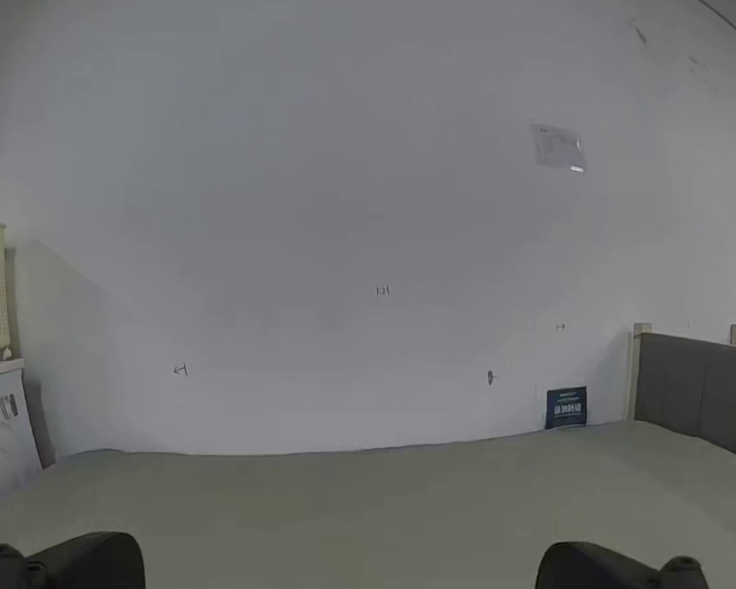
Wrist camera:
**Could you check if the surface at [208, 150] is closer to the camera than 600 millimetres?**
no

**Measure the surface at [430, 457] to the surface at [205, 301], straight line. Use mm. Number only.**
804

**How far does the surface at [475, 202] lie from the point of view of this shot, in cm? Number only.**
115.4

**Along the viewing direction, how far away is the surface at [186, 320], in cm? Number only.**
105.1

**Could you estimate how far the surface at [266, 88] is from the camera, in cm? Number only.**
110.4

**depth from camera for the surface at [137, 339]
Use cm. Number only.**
103.2

